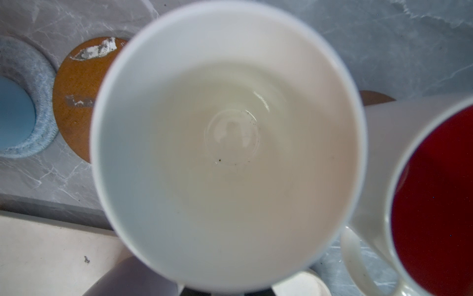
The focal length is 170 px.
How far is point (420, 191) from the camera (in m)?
0.125
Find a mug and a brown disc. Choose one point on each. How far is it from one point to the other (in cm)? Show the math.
Mug: at (413, 218), depth ~ 11.7 cm
Brown disc: at (86, 64), depth ~ 14.6 cm
Gap across the image ~ 28.0 cm
Depth gap = 14.6 - 11.7 = 2.9 cm
Straight-line distance = sqrt(gap across the image**2 + depth gap**2) = sqrt(28.0**2 + 2.9**2) = 28.1 cm
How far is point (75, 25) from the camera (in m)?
0.155
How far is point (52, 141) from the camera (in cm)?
16.8
